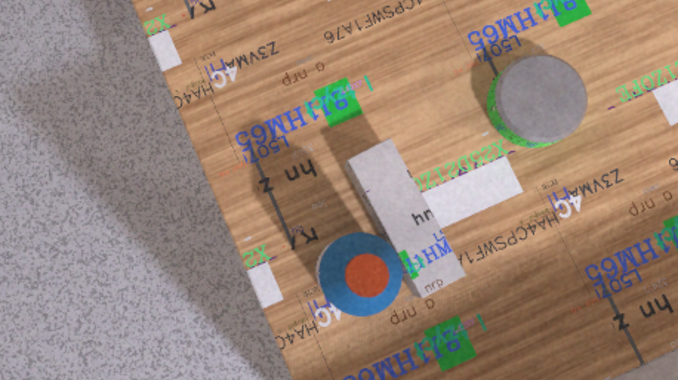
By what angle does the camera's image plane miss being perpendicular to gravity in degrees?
approx. 7°
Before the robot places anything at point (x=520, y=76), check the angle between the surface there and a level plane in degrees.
approx. 0°
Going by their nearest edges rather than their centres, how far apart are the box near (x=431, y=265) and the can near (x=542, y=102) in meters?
approx. 0.102 meters
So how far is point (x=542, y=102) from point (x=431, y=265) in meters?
approx. 0.183 meters
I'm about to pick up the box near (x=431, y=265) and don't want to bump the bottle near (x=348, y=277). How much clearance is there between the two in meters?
approx. 0.010 meters
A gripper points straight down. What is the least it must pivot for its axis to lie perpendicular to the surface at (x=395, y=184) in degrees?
approx. 0°
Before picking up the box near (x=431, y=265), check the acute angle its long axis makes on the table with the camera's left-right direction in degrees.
approx. 62°
